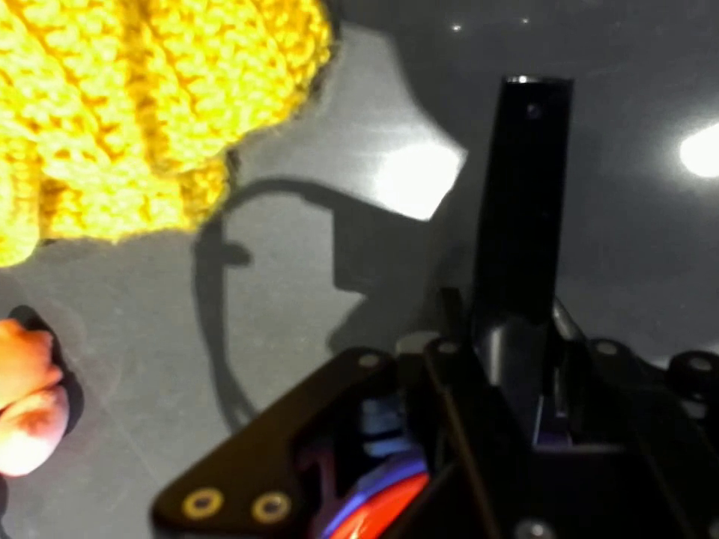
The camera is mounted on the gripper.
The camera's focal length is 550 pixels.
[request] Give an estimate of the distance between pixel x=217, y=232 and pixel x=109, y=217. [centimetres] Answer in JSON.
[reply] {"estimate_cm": 3.5}
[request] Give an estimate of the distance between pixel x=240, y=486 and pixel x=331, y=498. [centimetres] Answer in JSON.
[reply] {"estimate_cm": 2.6}
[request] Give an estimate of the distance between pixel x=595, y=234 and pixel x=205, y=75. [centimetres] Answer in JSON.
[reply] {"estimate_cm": 13.5}
